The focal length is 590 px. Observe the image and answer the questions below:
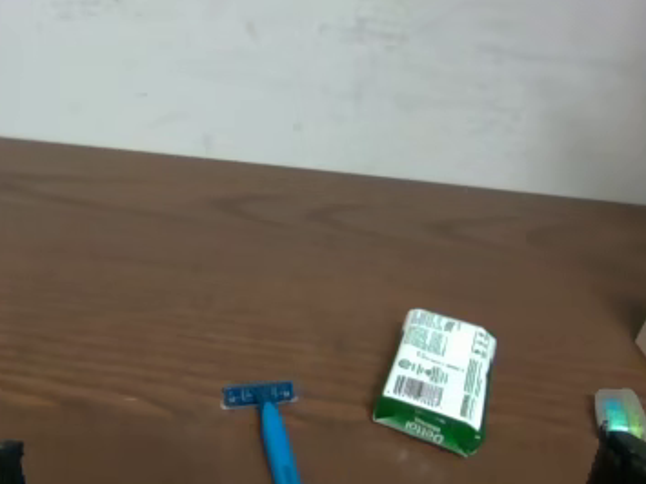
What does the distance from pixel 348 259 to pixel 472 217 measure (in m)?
0.16

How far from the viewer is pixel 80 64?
0.56 metres

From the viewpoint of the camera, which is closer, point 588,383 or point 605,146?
point 588,383

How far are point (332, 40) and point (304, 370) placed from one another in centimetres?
33.7

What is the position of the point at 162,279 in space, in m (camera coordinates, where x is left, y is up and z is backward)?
(0.116, -0.027, -0.422)

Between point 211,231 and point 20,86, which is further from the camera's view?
point 20,86

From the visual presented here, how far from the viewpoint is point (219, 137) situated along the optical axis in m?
0.61

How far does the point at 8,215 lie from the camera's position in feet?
1.53

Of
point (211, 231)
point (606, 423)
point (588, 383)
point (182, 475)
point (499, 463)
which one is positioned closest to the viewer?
point (182, 475)

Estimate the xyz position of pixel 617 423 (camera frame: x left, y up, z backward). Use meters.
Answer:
(-0.167, -0.103, -0.338)

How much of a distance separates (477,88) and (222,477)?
455 millimetres

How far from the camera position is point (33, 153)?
0.57 meters

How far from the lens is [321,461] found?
30.1cm

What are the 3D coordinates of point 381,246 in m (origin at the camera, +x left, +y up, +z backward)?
(-0.049, -0.004, -0.504)

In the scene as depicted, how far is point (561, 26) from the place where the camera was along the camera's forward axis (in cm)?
56.6

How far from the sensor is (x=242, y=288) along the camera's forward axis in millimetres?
424

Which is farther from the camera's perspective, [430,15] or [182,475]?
[430,15]

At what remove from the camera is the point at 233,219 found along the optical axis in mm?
511

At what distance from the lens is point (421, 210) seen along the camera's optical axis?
575 millimetres

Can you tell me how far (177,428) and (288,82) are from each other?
1.235 ft

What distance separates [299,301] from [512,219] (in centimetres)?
26.9

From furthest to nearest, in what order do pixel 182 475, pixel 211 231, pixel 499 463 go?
pixel 211 231
pixel 499 463
pixel 182 475

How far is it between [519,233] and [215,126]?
315 millimetres
